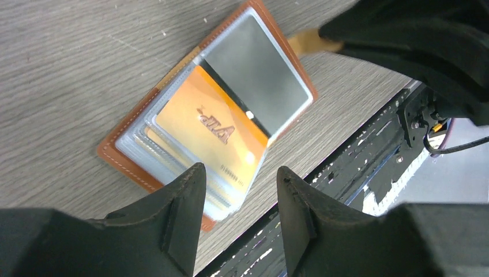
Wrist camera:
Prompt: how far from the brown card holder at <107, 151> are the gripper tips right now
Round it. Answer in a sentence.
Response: The straight-line distance between the gripper tips and the brown card holder at <107, 151> is 8 cm.

